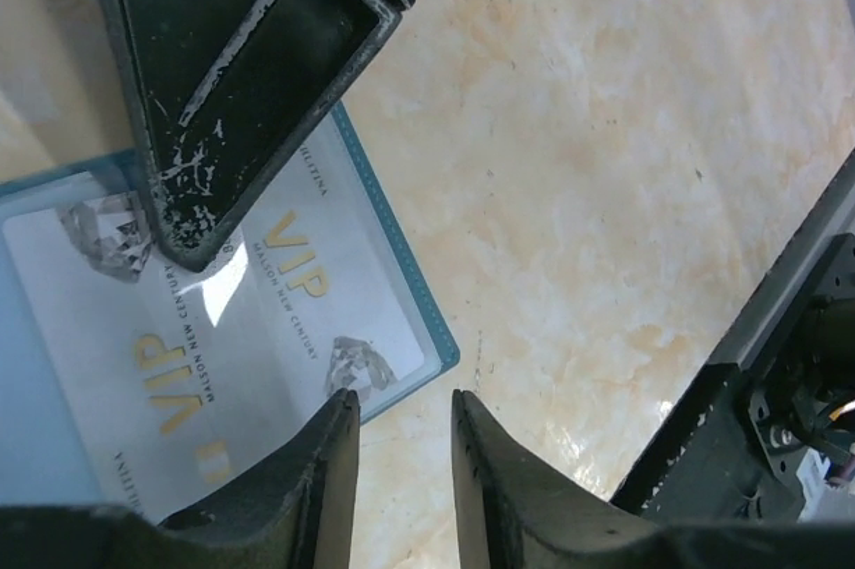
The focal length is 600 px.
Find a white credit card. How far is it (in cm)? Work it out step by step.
Location: (202, 359)
Endpoints: (59, 378), (379, 255)
Size in the image = √((379 − 59)² + (378 − 255)²) = 343 px
Actual size ≈ 10.1 cm
Depth = focal length × actual size / size in the image = 600 × 10.1 / 343 = 17.7 cm
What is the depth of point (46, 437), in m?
0.145
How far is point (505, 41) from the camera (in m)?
0.251
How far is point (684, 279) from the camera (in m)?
0.321
